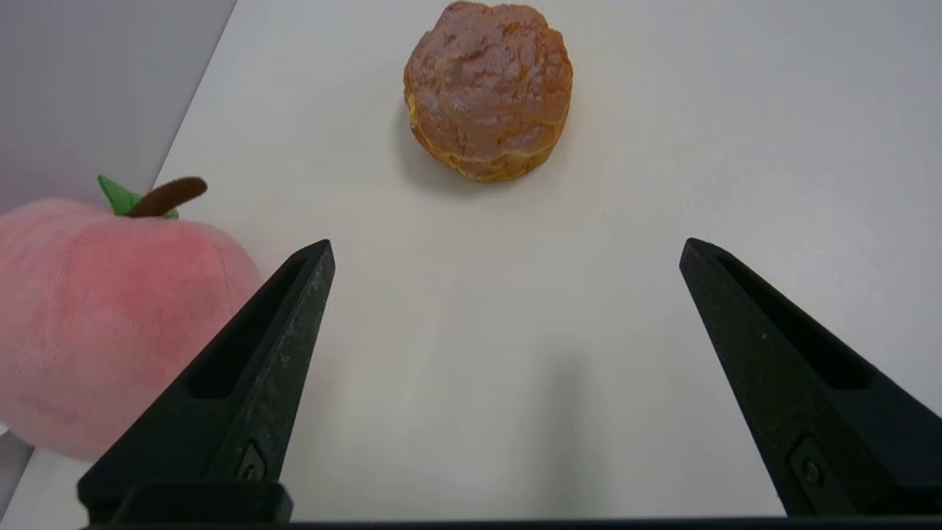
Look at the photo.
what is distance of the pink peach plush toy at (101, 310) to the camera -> 16.6 cm.
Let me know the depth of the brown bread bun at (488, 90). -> 18.0 cm.
